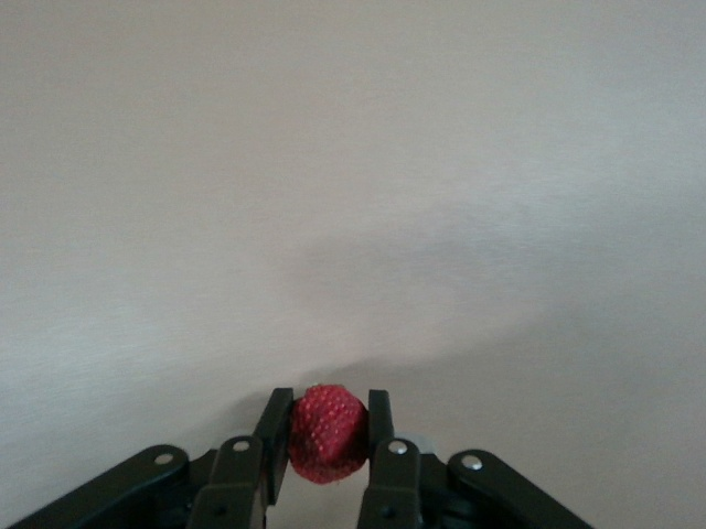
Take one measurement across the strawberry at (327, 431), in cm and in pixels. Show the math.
Physical span ≈ 3.1 cm
Edges: (327, 385), (327, 482)
Span in pixels = 482 − 385 = 97 px
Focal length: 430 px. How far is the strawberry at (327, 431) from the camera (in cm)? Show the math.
Depth = focal length × physical span ÷ span in pixels = 430 × 3.1 ÷ 97 = 13.7 cm
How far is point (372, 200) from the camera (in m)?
0.192
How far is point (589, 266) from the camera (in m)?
0.201
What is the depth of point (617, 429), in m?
0.196
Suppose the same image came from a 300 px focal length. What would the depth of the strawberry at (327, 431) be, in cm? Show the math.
Depth = focal length × physical span ÷ span in pixels = 300 × 3.1 ÷ 97 = 9.6 cm
